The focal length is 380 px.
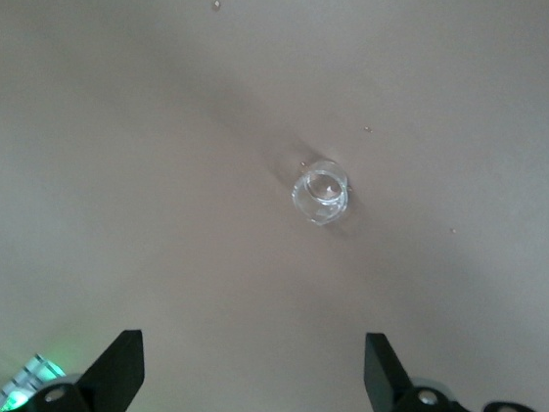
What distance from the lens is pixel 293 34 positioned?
1.163 ft

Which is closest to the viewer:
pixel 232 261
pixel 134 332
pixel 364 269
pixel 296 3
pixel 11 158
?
pixel 134 332

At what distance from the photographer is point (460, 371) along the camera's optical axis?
1.374 ft

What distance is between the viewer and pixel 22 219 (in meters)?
0.499

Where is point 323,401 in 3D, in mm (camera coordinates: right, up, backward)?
(62, -247, -475)

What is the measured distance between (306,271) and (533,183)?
240 mm

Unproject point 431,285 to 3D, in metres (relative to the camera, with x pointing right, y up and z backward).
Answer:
(0.166, -0.084, -0.396)

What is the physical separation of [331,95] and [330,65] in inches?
1.09

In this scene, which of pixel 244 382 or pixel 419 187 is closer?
pixel 419 187

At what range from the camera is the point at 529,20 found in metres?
0.307

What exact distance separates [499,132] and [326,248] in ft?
0.658

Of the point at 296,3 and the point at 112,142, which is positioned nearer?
the point at 296,3

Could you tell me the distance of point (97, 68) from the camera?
1.348 feet

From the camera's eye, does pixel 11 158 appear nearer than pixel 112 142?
No

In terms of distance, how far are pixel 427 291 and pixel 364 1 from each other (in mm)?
293

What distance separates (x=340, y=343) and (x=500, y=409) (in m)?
0.362

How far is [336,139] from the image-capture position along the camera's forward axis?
0.374m

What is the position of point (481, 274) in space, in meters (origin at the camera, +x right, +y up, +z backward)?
(0.212, -0.070, -0.381)

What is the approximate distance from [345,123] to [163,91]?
19.4 centimetres

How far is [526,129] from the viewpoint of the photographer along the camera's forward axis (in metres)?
0.332

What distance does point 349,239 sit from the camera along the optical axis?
402mm

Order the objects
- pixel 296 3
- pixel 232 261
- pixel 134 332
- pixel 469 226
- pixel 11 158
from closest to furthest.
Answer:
pixel 134 332 < pixel 296 3 < pixel 469 226 < pixel 232 261 < pixel 11 158

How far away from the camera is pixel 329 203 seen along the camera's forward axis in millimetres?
395
